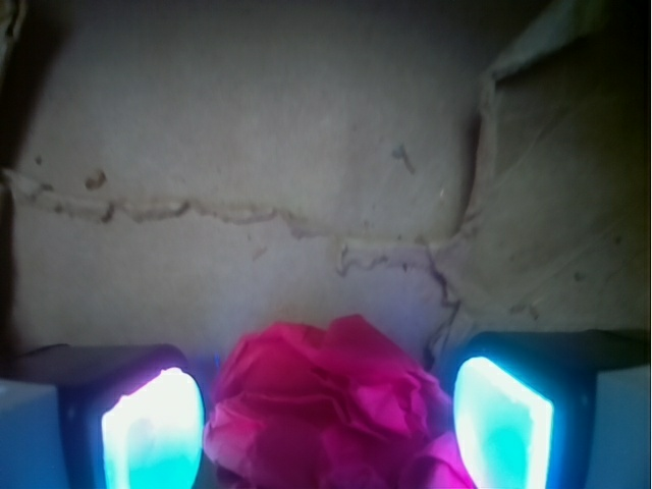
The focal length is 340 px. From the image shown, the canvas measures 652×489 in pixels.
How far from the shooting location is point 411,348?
78 millimetres

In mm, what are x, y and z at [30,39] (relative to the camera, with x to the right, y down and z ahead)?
(-68, -51, 71)

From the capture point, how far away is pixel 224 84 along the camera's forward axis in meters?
0.074

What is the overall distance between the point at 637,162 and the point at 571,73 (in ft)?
0.088

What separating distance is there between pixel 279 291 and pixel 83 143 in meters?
0.056

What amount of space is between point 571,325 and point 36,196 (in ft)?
0.428

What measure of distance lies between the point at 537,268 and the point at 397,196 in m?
0.037

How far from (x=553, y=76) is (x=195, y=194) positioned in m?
0.081

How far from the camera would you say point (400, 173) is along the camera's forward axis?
0.076 m

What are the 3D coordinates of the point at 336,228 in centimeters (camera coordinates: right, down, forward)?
(0.6, -0.5, 7.7)

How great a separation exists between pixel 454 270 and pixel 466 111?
0.119 ft

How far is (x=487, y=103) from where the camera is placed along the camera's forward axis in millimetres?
61

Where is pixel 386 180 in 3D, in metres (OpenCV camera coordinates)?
(0.017, -0.015, 0.076)

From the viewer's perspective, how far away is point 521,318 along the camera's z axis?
77mm

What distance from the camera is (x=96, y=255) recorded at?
74 millimetres

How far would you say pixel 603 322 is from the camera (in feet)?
0.252

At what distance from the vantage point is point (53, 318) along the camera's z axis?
7.5 centimetres

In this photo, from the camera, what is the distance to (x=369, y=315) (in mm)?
78
